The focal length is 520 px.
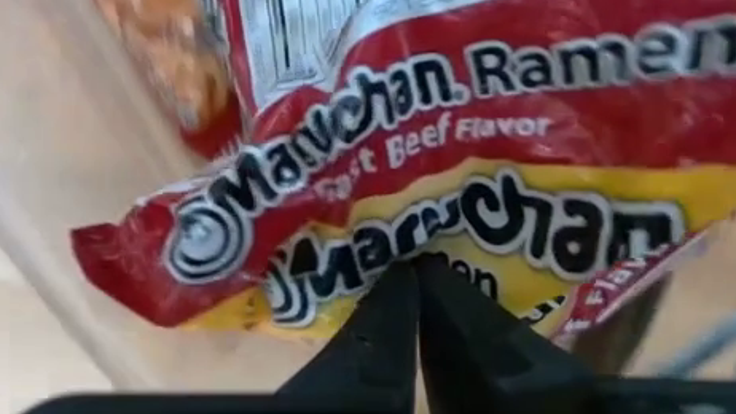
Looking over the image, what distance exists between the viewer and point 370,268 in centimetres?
10.8

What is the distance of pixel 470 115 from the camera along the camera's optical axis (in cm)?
10.0

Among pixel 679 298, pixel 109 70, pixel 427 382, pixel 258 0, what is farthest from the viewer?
pixel 679 298

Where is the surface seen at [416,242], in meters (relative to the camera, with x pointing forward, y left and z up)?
(0.107, -0.010, -0.007)

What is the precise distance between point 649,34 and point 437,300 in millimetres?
63

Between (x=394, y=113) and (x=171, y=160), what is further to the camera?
(x=171, y=160)

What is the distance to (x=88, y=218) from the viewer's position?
166mm

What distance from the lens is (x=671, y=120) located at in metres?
0.098

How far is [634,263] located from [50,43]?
165 millimetres

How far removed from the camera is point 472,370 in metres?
0.070

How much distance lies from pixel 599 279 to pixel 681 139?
0.032 metres

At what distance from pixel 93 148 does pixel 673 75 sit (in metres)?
0.157

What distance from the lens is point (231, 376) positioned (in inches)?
7.80

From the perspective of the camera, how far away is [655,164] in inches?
3.95

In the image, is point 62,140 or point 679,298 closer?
point 62,140

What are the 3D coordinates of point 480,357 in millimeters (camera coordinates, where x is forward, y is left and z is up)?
(68, -15, -20)

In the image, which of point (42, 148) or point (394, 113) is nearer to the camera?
point (394, 113)

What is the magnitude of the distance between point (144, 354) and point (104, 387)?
1.8 cm

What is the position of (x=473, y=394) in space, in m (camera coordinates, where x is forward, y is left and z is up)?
(0.070, -0.014, -0.025)

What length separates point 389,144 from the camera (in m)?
0.101

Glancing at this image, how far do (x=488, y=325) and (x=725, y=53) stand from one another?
0.229 ft

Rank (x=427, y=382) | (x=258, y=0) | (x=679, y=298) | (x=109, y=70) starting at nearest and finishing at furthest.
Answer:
(x=427, y=382)
(x=258, y=0)
(x=109, y=70)
(x=679, y=298)

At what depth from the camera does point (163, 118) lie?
0.539ft
